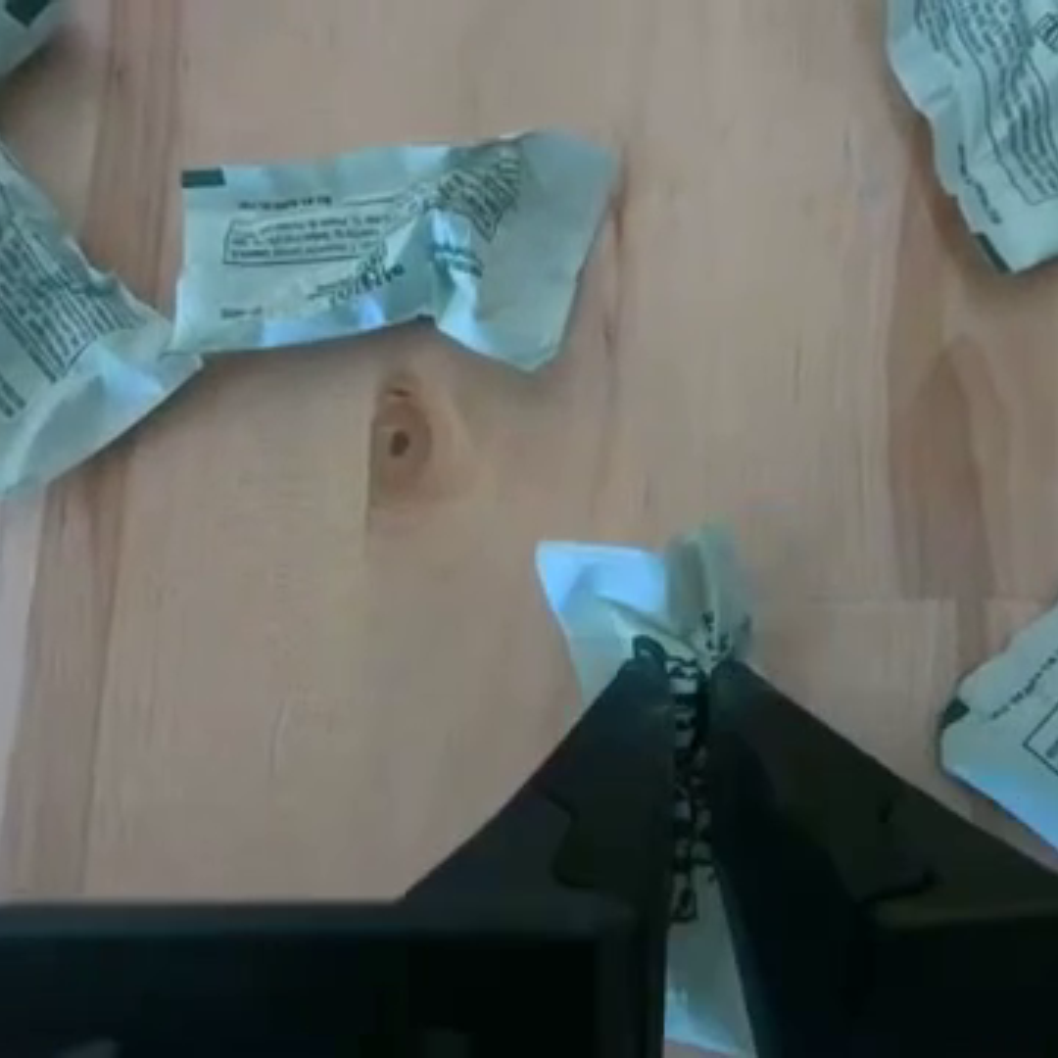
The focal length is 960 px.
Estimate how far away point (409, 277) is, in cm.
11.6
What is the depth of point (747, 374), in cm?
11.8
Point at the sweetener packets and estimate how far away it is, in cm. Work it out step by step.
Position in the image: (383, 236)
Endpoints: (183, 232), (585, 253)
Apparent size = √((585 - 183)² + (253 - 232)²) = 403 px
Physical size ≈ 5.3 cm
Depth = focal length · physical size / apparent size = 960 · 5.3 / 403 = 12.6 cm
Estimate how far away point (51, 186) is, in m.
0.132
